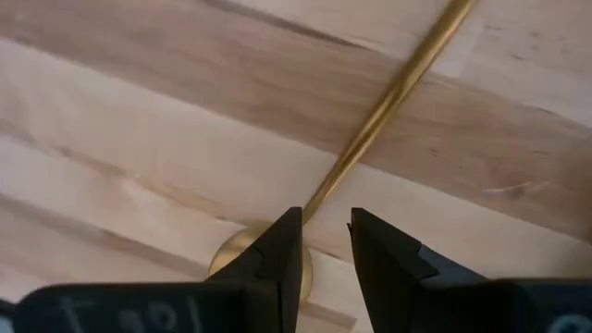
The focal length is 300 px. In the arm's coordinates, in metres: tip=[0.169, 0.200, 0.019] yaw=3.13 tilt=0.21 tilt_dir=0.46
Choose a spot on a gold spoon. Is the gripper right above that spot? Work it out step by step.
Gold spoon: pixel (388, 97)
Going straight down, the gripper lands at: (337, 178)
Offset right in the picture ≈ 0.018 m
Offset up in the picture ≈ 0.037 m
Picture right, in the arm's axes = (cos(yaw), sin(yaw)) = (cos(3.13), sin(3.13)) = (-1.000, 0.012)
Picture up, in the arm's axes = (-sin(yaw), cos(yaw)) = (-0.012, -1.000)
Move = offset right × picture right + offset up × picture up = 0.018 × (-1.000, 0.012) + 0.037 × (-0.012, -1.000) = (-0.018, -0.037) m
Target = tip + move = (0.169, 0.200) + (-0.018, -0.037) = (0.151, 0.163) m
Length of the move = √((-0.018)² + (-0.037)²) = 0.041 m
Lined up (within 0.02 m)? 0.041 ≥ 0.02, so no
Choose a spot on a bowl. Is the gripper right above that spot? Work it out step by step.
Bowl: pixel (238, 242)
Going straight down, the gripper lands at: (337, 178)
Offset right in the picture ≈ -0.050 m
Offset up in the picture ≈ -0.042 m
Picture right, in the arm's axes = (cos(yaw), sin(yaw)) = (cos(3.13), sin(3.13)) = (-1.000, 0.012)
Picture up, in the arm's axes = (-sin(yaw), cos(yaw)) = (-0.012, -1.000)
Move = offset right × picture right + offset up × picture up = -0.050 × (-1.000, 0.012) + (-0.042) × (-0.012, -1.000) = (0.051, 0.041) m
Target = tip + move = (0.169, 0.200) + (0.051, 0.041) = (0.220, 0.241) m
Length of the move = √(0.051² + 0.041²) = 0.065 m
Lined up (within 0.02 m)? 0.065 ≥ 0.02, so no
